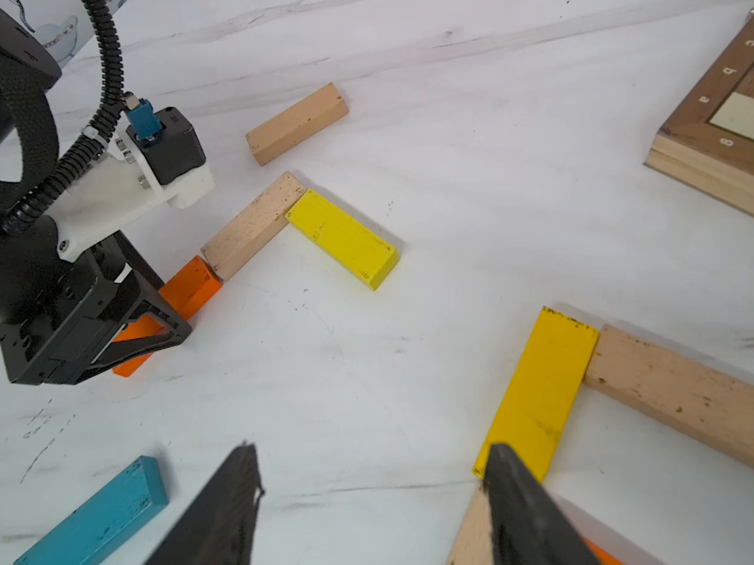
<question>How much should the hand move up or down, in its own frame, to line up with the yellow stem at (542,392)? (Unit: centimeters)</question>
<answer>Down by 7.8 cm</answer>
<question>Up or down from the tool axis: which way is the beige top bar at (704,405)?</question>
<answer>Down</answer>
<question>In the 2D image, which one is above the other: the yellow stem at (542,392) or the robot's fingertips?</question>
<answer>The yellow stem at (542,392)</answer>
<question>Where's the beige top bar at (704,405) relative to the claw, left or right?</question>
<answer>Right</answer>
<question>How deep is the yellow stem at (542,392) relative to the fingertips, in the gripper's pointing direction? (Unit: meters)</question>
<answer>About 0.098 m</answer>
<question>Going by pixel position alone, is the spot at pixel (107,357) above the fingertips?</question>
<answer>Yes</answer>
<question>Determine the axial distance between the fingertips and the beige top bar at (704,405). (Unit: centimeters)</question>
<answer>About 8.0 cm</answer>
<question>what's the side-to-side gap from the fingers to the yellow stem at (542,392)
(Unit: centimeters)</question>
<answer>Right by 8.8 cm</answer>
